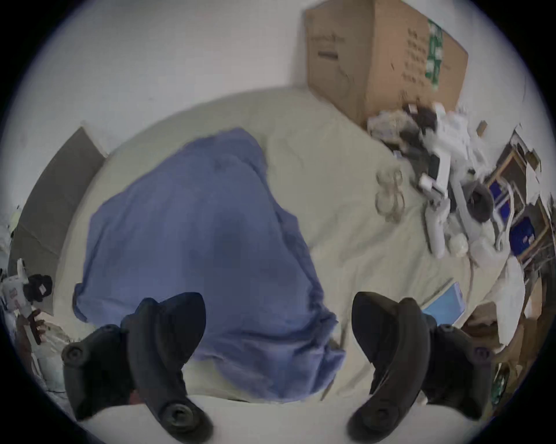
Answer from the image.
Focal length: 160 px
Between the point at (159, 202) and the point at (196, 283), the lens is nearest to the point at (196, 283).
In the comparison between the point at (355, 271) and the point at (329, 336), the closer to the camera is the point at (329, 336).
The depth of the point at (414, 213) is 26.3cm.
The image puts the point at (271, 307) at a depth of 20.7cm.
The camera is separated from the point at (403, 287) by 20.0cm.
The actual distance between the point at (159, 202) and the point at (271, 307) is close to 35.0cm.
